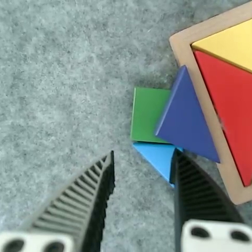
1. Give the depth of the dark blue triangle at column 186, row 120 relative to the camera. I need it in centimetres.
roughly 14.5 centimetres
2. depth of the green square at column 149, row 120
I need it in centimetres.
roughly 15.2 centimetres
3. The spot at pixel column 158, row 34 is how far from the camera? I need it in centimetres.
roughly 16.5 centimetres
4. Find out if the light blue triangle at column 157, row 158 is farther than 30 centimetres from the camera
no
